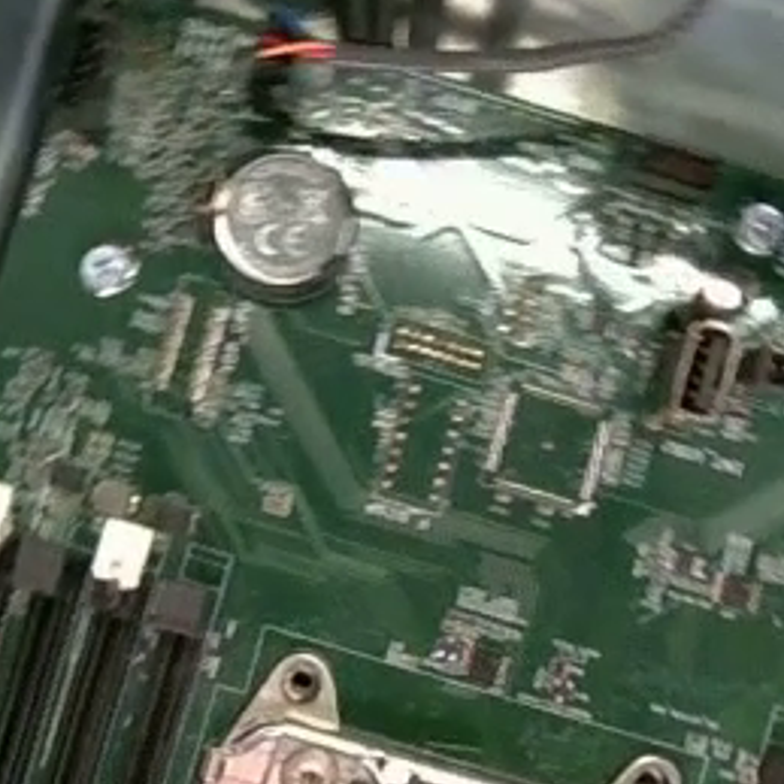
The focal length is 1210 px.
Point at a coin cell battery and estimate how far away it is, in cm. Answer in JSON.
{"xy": [286, 219], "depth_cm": 17.9}
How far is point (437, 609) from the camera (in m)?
0.184
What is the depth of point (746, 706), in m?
0.184
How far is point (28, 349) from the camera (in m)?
0.184
